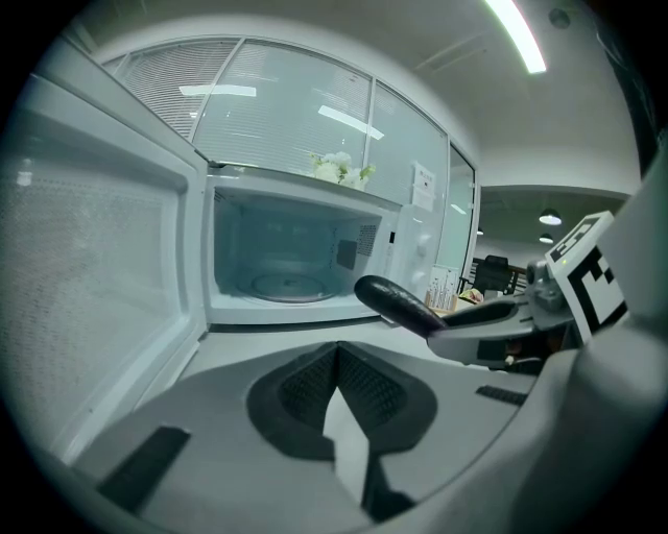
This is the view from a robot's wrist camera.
| farther item, pixel [278, 228] vs pixel [420, 292] | Pixel [278, 228] |
| pixel [459, 170] farther than pixel [394, 247] by | 131cm |
| estimated 3D distance, pixel [278, 228] to pixel [420, 292] | 43cm |
| pixel [445, 293] depth value | 43cm |
| pixel [445, 293] ↔ pixel [231, 210] distance | 62cm |
| farther-by pixel [231, 210] vs pixel [258, 307] | 7cm |
| straight-line distance pixel [459, 170] to pixel [394, 247] | 241cm |
